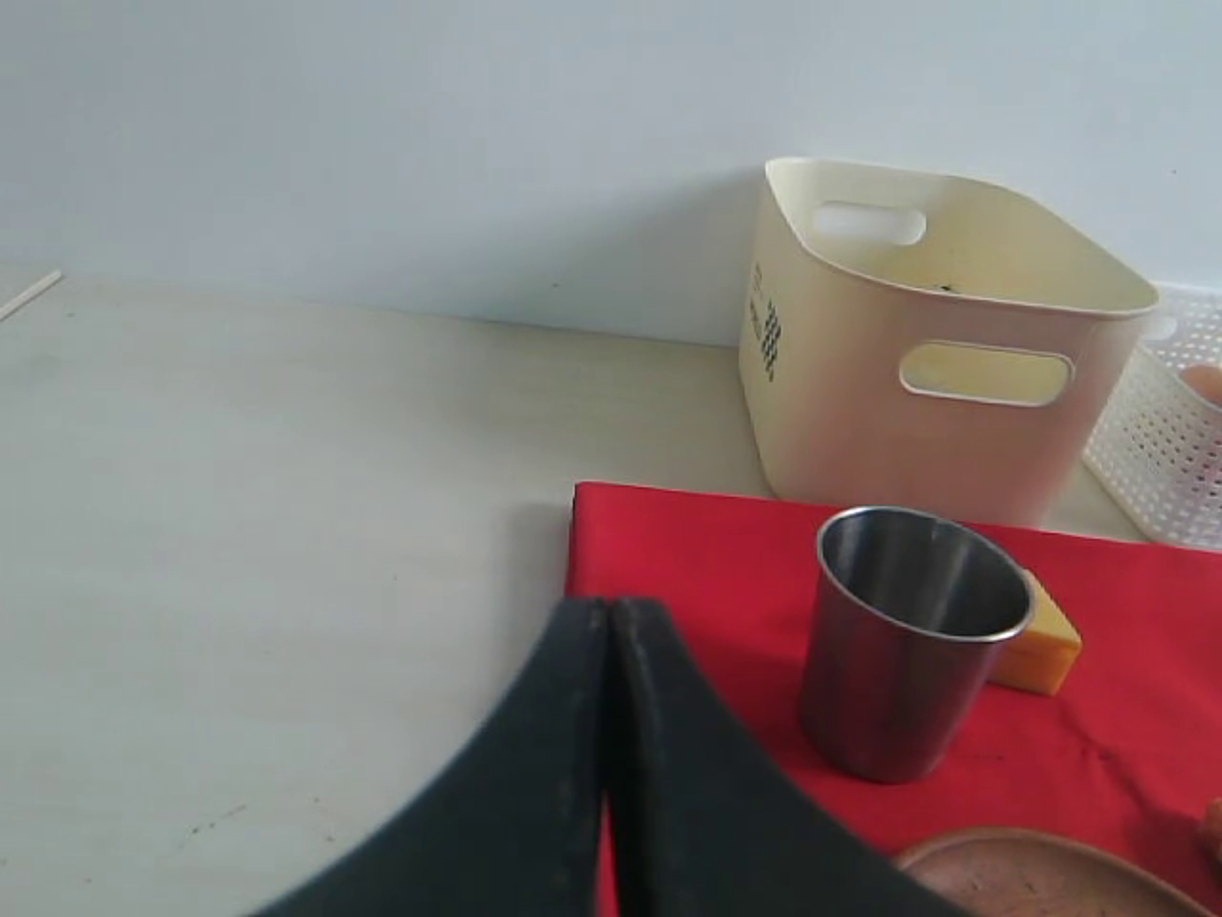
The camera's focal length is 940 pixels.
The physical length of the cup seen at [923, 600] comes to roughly 9.8 centimetres.
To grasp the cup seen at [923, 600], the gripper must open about 6.2 centimetres.
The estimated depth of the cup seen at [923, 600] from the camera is 36.5 centimetres.
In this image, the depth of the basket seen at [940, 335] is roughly 44.0 centimetres.
